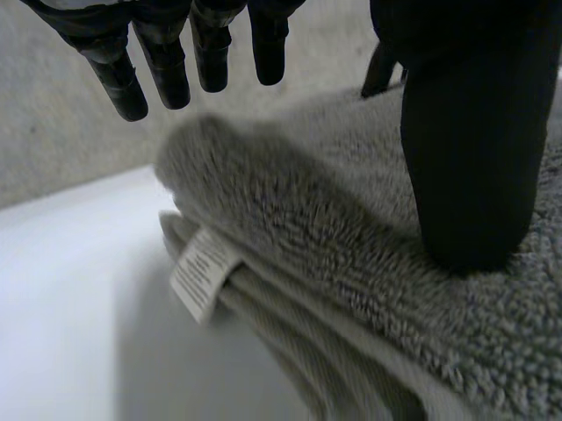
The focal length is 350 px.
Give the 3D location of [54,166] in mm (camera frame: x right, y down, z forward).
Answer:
(-354, -74, 531)

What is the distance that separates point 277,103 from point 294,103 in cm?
3.6

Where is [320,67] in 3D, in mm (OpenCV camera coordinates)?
(77, -297, 696)

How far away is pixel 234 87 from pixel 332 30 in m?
0.240

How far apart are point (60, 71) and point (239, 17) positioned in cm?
30.3

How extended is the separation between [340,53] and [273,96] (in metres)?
0.178

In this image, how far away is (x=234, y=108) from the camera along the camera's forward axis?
0.638 metres

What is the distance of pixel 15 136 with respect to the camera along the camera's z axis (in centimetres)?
50.1

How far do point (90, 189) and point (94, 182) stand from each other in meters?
0.028

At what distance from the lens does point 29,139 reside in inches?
20.04

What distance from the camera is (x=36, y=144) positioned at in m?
0.514

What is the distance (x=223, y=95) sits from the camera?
622 mm

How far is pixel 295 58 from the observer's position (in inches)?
26.30

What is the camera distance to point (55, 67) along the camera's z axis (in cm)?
50.2

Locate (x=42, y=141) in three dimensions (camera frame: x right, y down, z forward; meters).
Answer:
(-0.362, -0.109, 0.517)

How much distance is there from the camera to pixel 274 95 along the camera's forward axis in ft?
2.187

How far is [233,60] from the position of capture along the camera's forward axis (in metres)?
0.614

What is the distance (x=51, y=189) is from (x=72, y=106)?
13.3 centimetres
